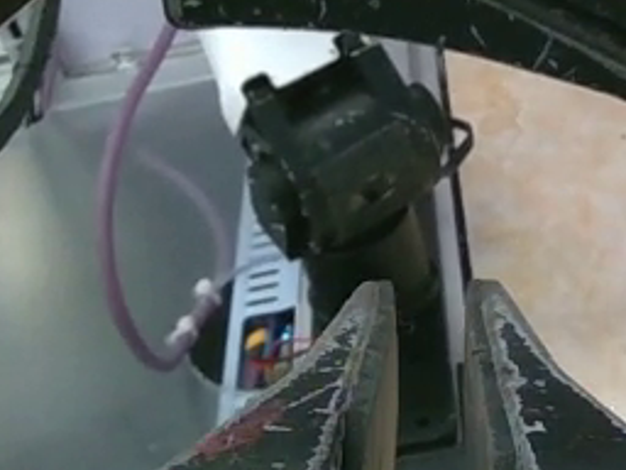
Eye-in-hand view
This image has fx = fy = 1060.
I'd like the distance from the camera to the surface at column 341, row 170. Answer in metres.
0.45 metres
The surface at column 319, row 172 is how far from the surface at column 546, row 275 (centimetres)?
16 centimetres
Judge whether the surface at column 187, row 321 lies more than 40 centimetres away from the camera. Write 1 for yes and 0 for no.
1
